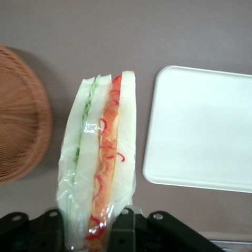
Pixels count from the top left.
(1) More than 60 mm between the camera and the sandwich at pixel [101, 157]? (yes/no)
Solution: yes
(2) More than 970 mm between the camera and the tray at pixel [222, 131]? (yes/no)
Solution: no
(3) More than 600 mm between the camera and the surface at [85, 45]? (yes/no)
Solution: no
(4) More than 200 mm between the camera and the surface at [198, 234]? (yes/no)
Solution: no
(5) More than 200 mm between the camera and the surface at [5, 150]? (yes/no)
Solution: yes
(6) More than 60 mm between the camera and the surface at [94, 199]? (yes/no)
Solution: yes
